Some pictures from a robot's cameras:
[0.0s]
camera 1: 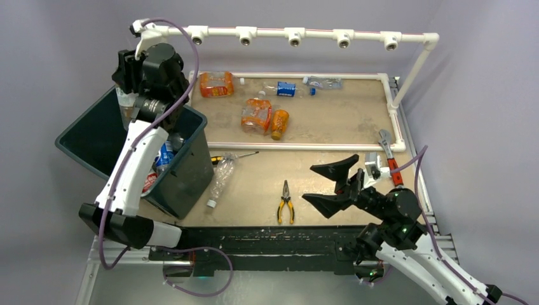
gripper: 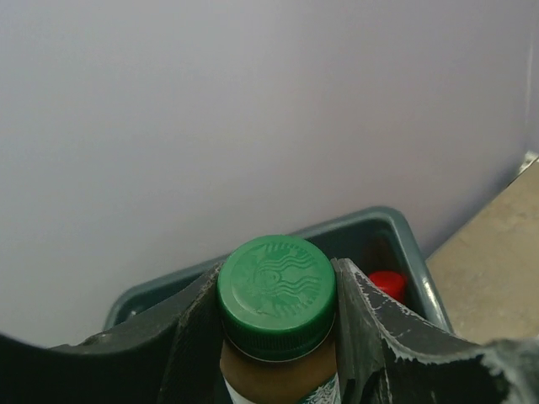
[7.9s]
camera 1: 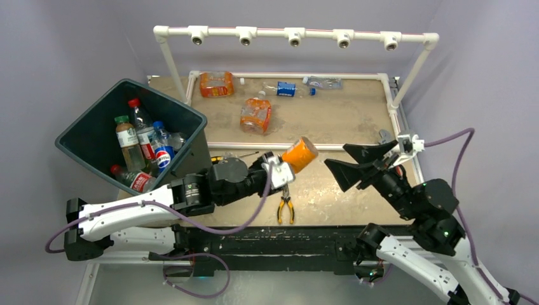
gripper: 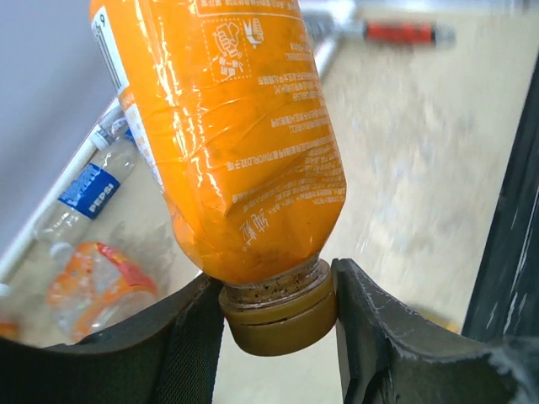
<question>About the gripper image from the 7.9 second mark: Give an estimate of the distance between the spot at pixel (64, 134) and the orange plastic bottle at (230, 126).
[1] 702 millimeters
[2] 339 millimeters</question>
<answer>[1]</answer>
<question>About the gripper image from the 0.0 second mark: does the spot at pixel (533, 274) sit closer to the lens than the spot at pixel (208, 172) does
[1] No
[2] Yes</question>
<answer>[1]</answer>
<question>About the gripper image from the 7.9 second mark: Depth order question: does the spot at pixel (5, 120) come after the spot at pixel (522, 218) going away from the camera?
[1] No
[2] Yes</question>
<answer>[2]</answer>
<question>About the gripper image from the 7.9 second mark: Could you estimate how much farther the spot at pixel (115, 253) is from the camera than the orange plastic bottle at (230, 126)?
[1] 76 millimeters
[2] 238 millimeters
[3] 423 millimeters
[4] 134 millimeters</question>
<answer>[3]</answer>
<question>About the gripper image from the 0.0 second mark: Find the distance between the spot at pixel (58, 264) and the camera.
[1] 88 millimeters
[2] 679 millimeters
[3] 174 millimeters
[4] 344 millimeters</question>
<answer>[4]</answer>
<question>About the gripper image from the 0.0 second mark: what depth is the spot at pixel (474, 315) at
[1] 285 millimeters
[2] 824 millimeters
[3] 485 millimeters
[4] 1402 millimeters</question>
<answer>[3]</answer>
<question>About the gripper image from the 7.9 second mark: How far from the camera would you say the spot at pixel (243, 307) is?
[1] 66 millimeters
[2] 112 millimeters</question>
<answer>[2]</answer>
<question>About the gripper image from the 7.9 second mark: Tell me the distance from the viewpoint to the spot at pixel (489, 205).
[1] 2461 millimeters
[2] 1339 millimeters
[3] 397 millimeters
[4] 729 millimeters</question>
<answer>[3]</answer>
